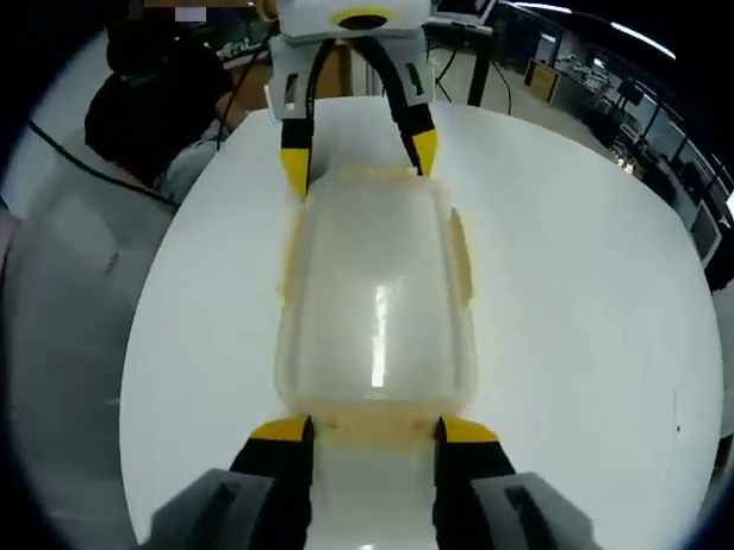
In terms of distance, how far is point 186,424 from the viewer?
10.7 cm

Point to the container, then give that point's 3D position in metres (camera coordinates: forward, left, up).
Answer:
(377, 302), at (0.136, -0.005, -0.015)

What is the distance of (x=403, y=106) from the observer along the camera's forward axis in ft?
0.50

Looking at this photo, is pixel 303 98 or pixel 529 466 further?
pixel 303 98

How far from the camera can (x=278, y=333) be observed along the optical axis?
137mm

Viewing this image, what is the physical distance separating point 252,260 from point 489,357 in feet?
0.55

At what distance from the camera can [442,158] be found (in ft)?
0.72

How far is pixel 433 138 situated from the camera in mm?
170

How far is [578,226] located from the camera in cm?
18.4

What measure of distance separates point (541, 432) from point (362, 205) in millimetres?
193

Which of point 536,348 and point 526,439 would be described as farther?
point 536,348

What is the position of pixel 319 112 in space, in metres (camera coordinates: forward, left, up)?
(0.285, 0.064, 0.223)

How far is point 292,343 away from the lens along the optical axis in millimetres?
126

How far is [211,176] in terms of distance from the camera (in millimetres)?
224

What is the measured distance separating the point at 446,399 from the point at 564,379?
0.295 ft

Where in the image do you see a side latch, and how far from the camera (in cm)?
(462, 255), 15.5 cm

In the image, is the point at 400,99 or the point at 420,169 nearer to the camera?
the point at 400,99

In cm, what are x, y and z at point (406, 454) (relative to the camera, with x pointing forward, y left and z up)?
(10.2, -2.0, -9.0)

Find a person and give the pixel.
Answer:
(144, 100)

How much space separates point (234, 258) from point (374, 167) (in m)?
0.14
